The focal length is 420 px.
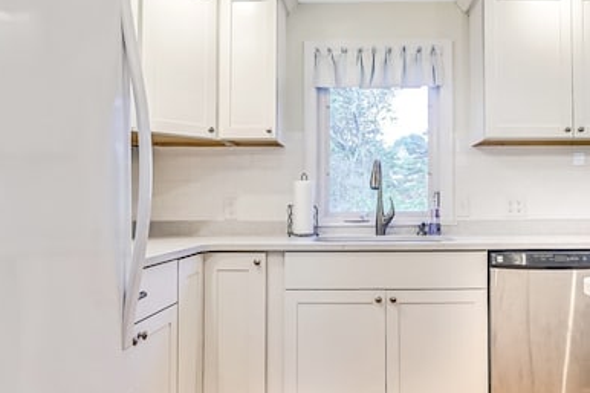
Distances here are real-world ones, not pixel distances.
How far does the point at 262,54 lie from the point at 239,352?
5.03 feet

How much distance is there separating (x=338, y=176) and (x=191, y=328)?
1217 millimetres

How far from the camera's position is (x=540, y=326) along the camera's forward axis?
1.78 m

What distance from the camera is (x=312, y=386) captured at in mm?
1943

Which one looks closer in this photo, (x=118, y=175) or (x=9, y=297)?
(x=9, y=297)

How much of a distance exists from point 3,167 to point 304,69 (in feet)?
7.10

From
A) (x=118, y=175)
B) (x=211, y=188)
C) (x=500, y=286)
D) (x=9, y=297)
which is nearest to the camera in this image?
(x=9, y=297)

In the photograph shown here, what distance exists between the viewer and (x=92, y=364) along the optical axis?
82 cm

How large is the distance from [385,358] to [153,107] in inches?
64.5

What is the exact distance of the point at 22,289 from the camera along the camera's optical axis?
2.19 feet

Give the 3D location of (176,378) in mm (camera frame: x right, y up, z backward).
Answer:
(-458, -733, -1765)

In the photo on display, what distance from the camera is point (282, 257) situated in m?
2.03

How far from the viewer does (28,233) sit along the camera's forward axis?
681mm

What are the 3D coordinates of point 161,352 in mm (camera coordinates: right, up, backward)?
(-478, -580, -1642)

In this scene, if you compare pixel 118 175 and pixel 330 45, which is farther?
pixel 330 45

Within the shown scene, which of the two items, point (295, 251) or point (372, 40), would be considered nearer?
point (295, 251)

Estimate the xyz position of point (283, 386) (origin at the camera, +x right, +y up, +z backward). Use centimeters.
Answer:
(-4, -88, -197)

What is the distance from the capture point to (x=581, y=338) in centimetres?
174

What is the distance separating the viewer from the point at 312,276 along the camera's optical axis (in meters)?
1.98

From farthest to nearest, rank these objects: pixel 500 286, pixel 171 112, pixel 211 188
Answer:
1. pixel 211 188
2. pixel 171 112
3. pixel 500 286

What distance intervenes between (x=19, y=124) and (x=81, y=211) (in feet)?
0.61

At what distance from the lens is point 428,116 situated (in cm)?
255

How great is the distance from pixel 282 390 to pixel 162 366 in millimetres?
598
